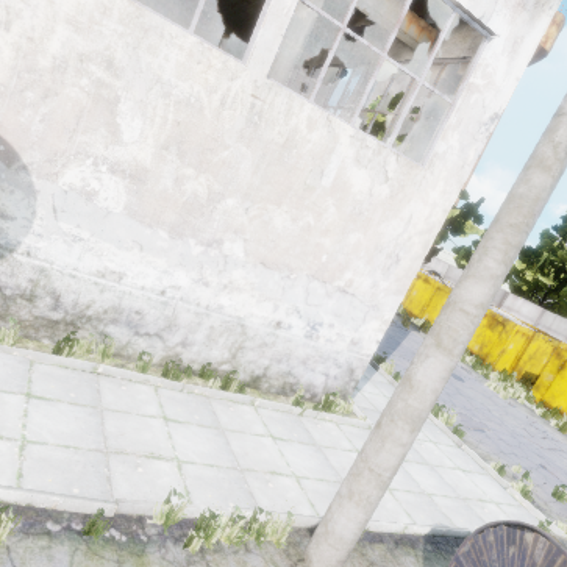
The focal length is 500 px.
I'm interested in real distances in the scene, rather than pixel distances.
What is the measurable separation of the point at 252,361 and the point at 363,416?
3029 mm

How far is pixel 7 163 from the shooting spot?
23.5ft

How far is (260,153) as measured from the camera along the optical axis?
28.1 ft

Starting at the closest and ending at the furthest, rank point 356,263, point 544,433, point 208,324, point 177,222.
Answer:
point 177,222
point 208,324
point 356,263
point 544,433

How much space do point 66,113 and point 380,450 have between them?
628 cm

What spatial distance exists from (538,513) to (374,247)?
21.5 feet

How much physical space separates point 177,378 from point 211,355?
0.88 metres

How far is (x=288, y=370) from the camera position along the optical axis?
10.4 meters

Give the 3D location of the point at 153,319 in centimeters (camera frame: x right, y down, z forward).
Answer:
(-233, 66, 884)

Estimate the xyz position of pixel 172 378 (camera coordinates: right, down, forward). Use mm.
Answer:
(-2026, 1753, 8956)

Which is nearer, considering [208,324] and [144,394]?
[144,394]

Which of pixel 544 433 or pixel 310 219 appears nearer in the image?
pixel 310 219

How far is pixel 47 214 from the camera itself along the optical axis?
7603 millimetres

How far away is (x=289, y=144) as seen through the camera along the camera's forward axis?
8.70 metres

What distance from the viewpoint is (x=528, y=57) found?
993cm

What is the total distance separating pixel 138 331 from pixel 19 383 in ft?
7.60

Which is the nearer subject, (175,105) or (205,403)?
(175,105)

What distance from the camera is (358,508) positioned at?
5728mm

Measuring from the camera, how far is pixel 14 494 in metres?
4.89

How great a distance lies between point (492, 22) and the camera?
9380mm

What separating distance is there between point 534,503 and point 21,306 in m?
11.2

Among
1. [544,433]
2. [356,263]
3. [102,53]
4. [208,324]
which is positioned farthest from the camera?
[544,433]

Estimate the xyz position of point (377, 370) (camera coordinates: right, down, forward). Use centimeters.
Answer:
(292, 279, 1567)
